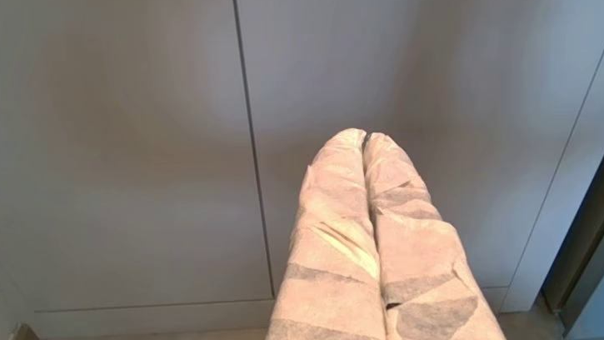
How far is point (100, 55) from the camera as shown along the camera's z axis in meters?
0.673

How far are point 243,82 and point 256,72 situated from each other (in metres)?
0.022

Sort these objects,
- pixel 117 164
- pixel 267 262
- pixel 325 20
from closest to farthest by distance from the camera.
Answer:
pixel 325 20 → pixel 117 164 → pixel 267 262

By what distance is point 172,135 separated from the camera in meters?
0.768

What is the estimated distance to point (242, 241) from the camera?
947 mm

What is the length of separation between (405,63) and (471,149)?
198mm

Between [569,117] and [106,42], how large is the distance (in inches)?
25.18

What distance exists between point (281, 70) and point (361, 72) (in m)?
0.105

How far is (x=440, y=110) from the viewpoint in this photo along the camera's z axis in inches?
30.17

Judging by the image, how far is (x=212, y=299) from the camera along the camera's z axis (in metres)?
1.067

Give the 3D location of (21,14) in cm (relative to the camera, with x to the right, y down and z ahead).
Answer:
(-32.0, -17.6, 62.8)

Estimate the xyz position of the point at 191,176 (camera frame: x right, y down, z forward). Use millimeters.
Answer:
(-168, 9, 827)

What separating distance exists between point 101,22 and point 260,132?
0.249 m

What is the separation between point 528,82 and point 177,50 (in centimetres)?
46.6

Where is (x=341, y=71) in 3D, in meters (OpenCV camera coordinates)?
(0.049, -0.129, 0.712)

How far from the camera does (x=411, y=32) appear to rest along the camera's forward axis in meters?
0.677

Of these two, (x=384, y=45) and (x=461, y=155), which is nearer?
(x=384, y=45)

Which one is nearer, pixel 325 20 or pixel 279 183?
pixel 325 20

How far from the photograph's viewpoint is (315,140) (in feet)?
2.560

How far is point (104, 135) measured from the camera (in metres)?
0.761

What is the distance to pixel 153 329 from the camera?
1125 mm

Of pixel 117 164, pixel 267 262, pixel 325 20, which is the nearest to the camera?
pixel 325 20
